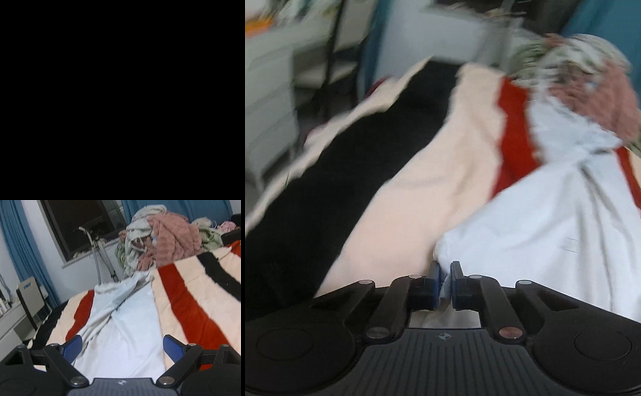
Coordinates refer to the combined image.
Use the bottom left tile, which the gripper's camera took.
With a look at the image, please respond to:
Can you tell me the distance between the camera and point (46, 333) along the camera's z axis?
0.555 meters

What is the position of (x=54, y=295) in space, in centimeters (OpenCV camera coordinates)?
(-92.8, -4.1, 198.7)

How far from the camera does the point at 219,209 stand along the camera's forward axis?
1.383m

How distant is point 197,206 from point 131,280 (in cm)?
154.0

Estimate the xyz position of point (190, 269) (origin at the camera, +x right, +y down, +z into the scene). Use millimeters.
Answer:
(294, -123, 583)

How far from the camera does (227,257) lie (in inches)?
20.53

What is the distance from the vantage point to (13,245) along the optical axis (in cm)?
164.8

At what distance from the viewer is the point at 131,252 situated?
4.348ft

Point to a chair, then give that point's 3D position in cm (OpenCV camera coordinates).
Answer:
(31,299), at (-90.3, 0.9, 134.2)

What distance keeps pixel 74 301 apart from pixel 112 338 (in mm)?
453

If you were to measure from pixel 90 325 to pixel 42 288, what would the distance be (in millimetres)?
1664

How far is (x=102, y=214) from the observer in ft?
5.643

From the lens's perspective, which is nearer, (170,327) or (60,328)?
(170,327)

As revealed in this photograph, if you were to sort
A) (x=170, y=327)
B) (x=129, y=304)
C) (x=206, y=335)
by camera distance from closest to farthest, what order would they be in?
(x=206, y=335) < (x=170, y=327) < (x=129, y=304)

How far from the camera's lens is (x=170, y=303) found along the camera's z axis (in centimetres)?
43.9

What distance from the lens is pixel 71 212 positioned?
1.700 meters

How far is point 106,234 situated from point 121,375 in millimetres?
1847

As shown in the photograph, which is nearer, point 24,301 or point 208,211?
point 24,301
